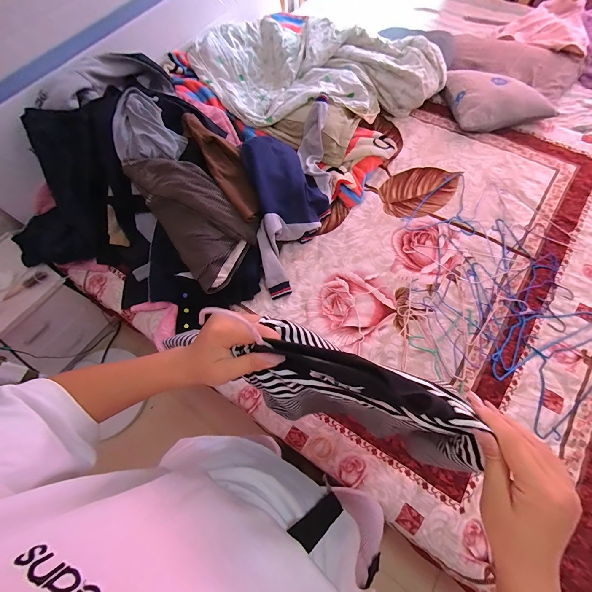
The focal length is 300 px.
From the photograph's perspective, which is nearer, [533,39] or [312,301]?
[312,301]

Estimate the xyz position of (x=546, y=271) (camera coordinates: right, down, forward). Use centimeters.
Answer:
(90.2, -8.7, 108.5)

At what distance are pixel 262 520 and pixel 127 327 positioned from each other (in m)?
1.603

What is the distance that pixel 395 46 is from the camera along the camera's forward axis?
137.1 centimetres

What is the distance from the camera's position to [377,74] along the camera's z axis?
1333 mm

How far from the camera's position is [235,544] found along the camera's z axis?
0.869 feet

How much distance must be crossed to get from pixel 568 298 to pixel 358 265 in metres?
0.730

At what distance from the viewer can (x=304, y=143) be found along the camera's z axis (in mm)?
1227

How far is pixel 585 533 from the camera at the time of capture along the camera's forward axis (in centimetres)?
79.2

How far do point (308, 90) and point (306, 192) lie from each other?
21.14 inches

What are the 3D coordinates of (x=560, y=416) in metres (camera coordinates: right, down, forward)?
(0.788, 0.359, 0.898)

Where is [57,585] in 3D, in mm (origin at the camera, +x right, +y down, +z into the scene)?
(-138, 167, 174)

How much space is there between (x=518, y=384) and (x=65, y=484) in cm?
111.9

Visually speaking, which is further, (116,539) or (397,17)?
(397,17)

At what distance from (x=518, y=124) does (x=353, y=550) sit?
1.740 meters

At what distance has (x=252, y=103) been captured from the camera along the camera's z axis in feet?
4.555

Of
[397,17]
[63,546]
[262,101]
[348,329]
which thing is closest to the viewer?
[63,546]

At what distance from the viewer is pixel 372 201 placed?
4.075ft

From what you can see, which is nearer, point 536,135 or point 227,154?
point 227,154

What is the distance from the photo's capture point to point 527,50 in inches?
60.69

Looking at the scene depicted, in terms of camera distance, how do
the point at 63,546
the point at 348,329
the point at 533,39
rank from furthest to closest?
the point at 533,39 > the point at 348,329 > the point at 63,546

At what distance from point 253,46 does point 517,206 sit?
54.43 inches

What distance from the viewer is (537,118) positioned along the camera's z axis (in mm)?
1366
